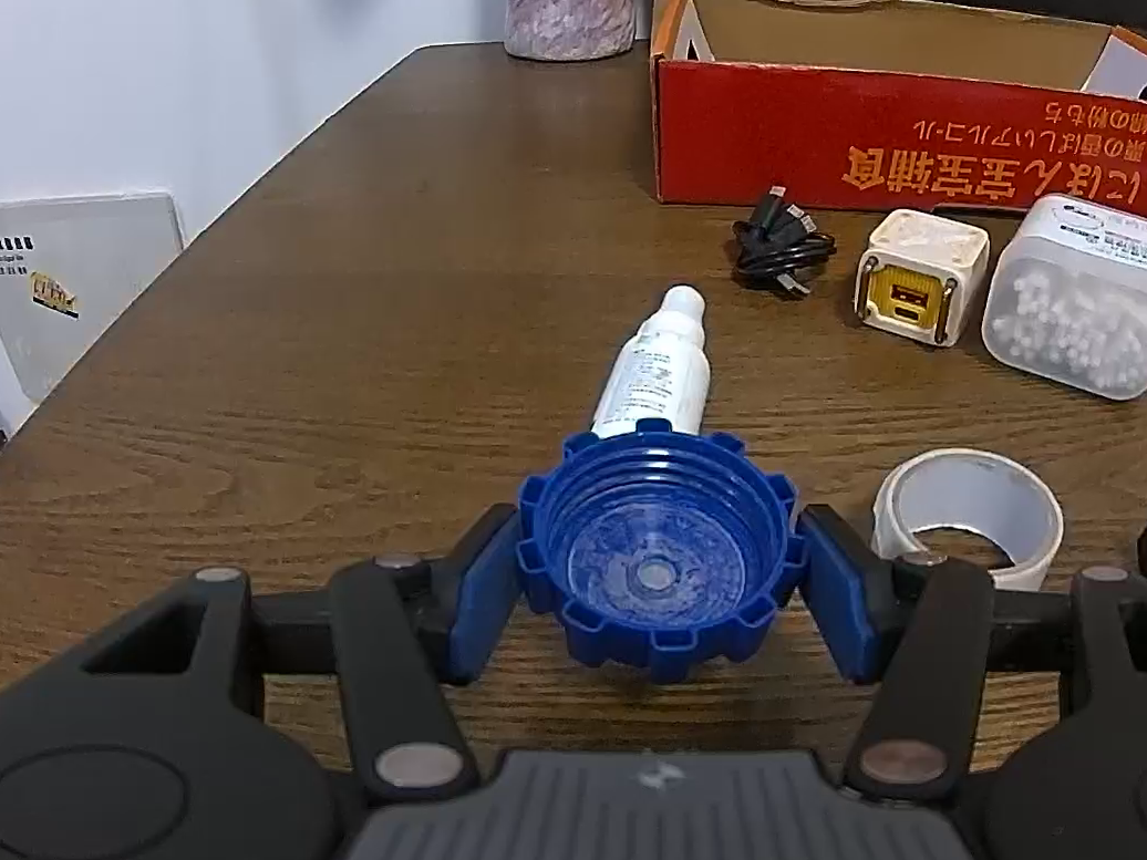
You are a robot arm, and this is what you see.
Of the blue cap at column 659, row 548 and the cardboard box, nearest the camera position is the blue cap.
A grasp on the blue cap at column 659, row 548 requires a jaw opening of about 4.9cm.
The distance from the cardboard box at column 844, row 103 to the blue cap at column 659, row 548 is 26.2cm.
